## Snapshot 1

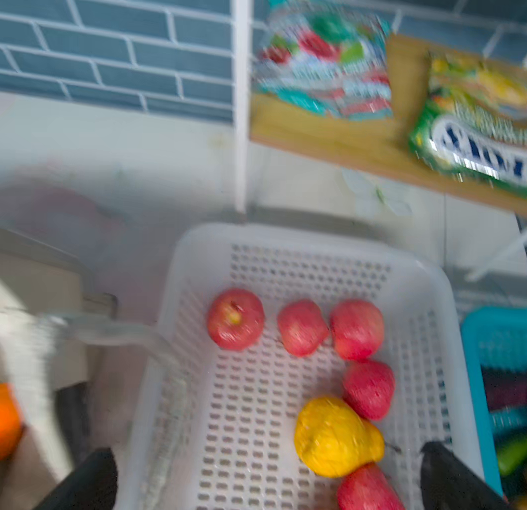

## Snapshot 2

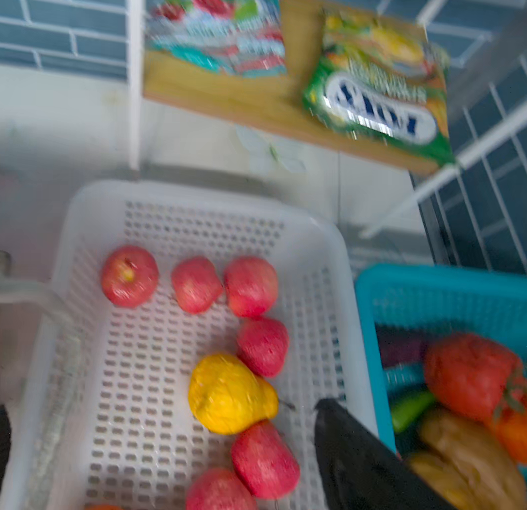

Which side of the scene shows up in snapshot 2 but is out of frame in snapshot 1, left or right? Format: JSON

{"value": "right"}

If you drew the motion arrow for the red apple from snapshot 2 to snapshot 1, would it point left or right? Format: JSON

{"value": "right"}

